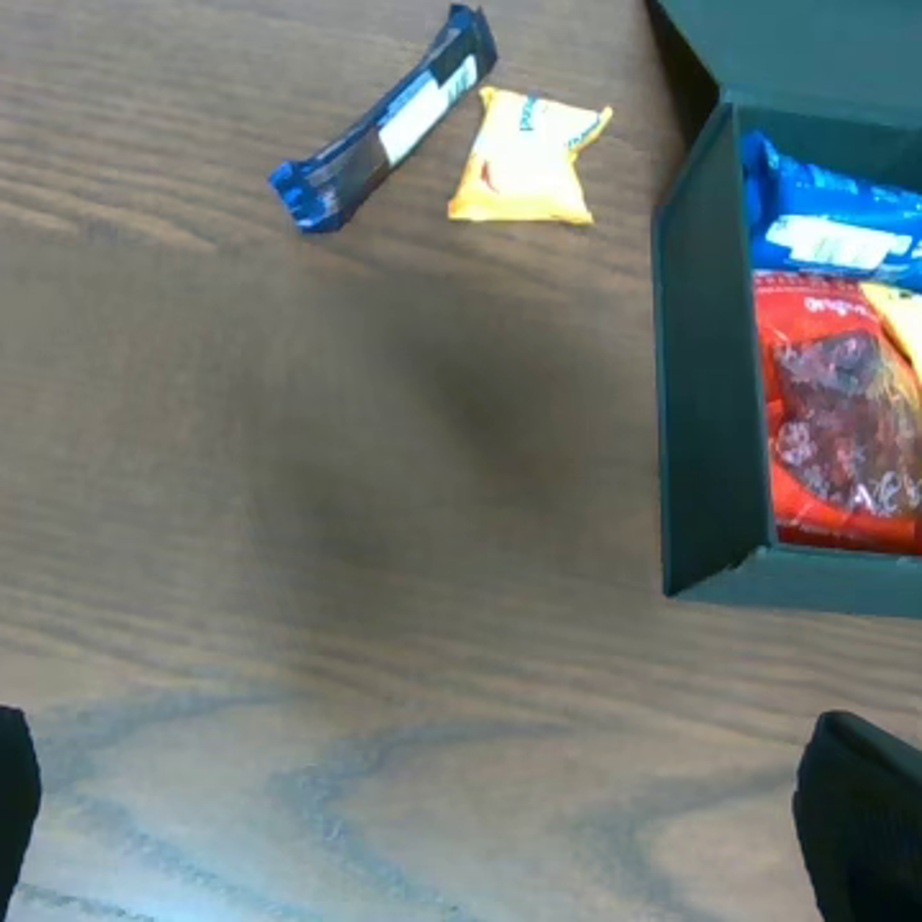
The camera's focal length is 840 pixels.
I want to know how far the dark blue snack packet at column 321, row 183 is from the camera. Use a full sentence.
The depth of the dark blue snack packet at column 321, row 183 is 13.9 in.
How much lateral travel brings the tool tip in line with the dark blue snack packet at column 321, row 183? Use a full sentence.
I need to move sideways to line up with the dark blue snack packet at column 321, row 183, and the move is 1.5 in to the left.
left or right of the jaws: the yellow bag at column 521, row 188
Use a full sentence.
Relative to the gripper, the yellow bag at column 521, row 188 is on the right.
right of the claw: the red bag at column 851, row 457? Write 1 for yes and 0 for no.
1
What is the projected distance from the fingertips to the red bag at column 851, row 457 along the approach direction? Use a full sentence.
In the pointing direction, the distance still to close between the jaws and the red bag at column 851, row 457 is 8.3 in.
